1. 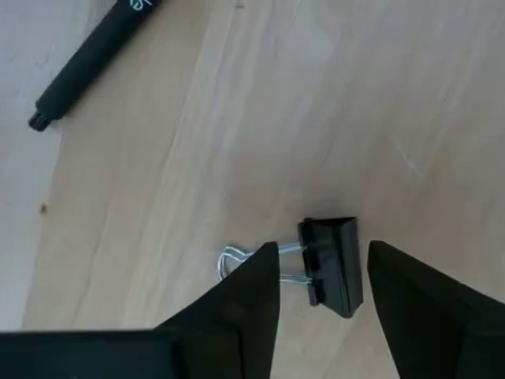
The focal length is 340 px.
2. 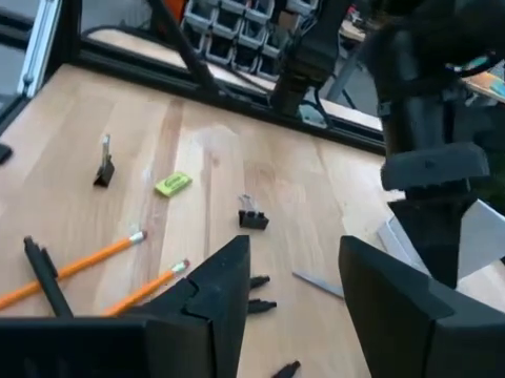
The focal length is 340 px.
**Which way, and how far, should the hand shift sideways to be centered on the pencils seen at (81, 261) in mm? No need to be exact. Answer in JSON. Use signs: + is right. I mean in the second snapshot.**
{"right_mm": -163}

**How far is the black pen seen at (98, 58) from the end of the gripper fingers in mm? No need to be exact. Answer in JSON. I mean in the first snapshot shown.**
{"answer_mm": 107}

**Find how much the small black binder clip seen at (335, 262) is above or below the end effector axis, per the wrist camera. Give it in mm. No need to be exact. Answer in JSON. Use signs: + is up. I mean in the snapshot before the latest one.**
{"up_mm": -7}

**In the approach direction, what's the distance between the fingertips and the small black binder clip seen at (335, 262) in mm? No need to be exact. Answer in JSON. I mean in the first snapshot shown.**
{"answer_mm": 6}

